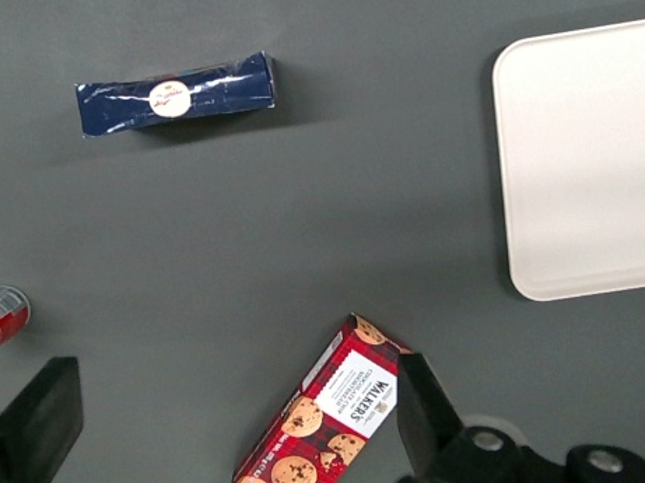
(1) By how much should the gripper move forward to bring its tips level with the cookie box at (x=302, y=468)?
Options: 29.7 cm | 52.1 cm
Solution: 29.7 cm
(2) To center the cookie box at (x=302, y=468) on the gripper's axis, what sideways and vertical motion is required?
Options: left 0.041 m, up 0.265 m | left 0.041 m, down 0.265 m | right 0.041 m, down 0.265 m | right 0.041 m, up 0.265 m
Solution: right 0.041 m, down 0.265 m
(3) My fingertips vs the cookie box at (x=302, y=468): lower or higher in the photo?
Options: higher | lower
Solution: higher
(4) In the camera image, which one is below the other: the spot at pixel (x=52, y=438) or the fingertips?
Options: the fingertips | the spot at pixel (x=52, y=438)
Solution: the spot at pixel (x=52, y=438)
